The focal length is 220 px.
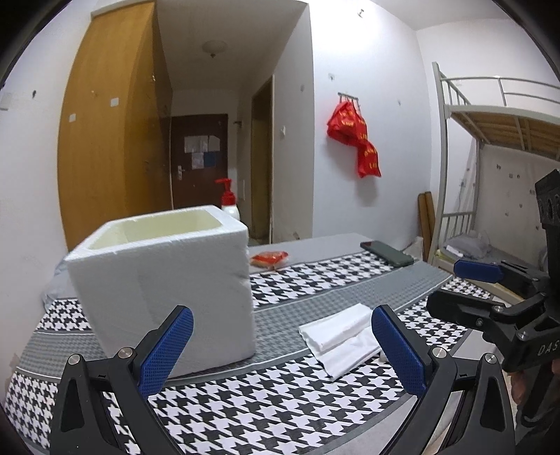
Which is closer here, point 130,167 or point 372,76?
point 130,167

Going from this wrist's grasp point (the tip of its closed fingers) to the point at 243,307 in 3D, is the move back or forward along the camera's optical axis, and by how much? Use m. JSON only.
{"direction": "forward", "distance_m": 0.078}

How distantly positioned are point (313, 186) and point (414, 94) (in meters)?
1.680

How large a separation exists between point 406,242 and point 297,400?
2.316 metres

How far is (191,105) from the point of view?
3.008 m

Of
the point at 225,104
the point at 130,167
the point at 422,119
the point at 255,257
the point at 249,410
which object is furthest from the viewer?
the point at 225,104

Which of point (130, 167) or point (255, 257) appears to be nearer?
point (255, 257)

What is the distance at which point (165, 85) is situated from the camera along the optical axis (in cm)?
206.5

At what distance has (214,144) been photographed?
3.416 meters

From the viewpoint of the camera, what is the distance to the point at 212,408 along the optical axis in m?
0.164

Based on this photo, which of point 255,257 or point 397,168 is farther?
point 397,168

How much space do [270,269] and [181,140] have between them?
12.135 feet

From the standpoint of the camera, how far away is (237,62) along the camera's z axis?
2137 mm

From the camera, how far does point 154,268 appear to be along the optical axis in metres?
0.154

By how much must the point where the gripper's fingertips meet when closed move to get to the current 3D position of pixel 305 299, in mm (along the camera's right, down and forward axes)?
(41, 63, 234)

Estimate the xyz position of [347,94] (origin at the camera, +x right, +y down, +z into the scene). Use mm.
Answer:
(507, -1150, 1312)

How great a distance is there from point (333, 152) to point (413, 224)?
1312 mm

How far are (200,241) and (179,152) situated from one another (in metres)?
3.843

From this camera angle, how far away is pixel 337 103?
1311 millimetres

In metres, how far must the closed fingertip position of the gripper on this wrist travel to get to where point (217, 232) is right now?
0.085

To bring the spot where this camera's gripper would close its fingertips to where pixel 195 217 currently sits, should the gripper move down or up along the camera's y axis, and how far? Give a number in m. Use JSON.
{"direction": "up", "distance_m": 0.074}

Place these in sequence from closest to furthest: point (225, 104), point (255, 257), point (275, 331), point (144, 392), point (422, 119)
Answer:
point (144, 392) < point (275, 331) < point (255, 257) < point (422, 119) < point (225, 104)

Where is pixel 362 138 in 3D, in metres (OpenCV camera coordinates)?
(0.580, -0.760, 1.342)

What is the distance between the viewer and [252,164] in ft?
9.005

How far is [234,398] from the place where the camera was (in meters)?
0.179

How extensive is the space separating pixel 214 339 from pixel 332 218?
148.7 cm

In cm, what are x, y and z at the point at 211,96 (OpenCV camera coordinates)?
(-126.4, -267.0, 308.1)
